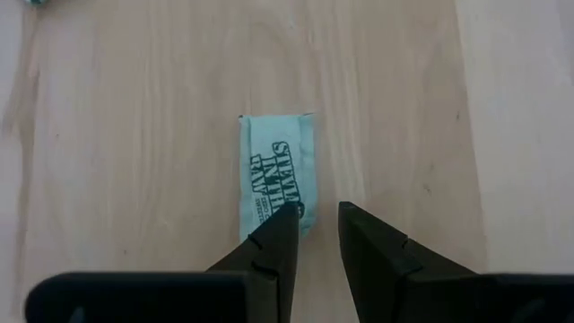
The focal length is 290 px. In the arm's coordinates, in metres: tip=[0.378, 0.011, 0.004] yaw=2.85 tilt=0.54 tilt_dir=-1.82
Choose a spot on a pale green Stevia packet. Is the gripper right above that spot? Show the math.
Pale green Stevia packet: pixel (275, 170)
Spot straight below the gripper: (315, 213)
Gap right in the picture ≈ -0.017 m
Gap up in the picture ≈ 0.017 m
Picture right, in the arm's axes = (cos(yaw), sin(yaw)) = (cos(2.85), sin(2.85)) = (-0.958, 0.287)
Picture up, in the arm's axes = (-sin(yaw), cos(yaw)) = (-0.287, -0.958)
Move = gap right × picture right + gap up × picture up = -0.017 × (-0.958, 0.287) + 0.017 × (-0.287, -0.958) = (0.011, -0.021) m
Target = tip + move = (0.378, 0.011) + (0.011, -0.021) = (0.389, -0.010) m
Length of the move = √(0.011² + (-0.021)²) = 0.024 m
Lined up (within 0.02 m)? 0.024 ≥ 0.02, so no
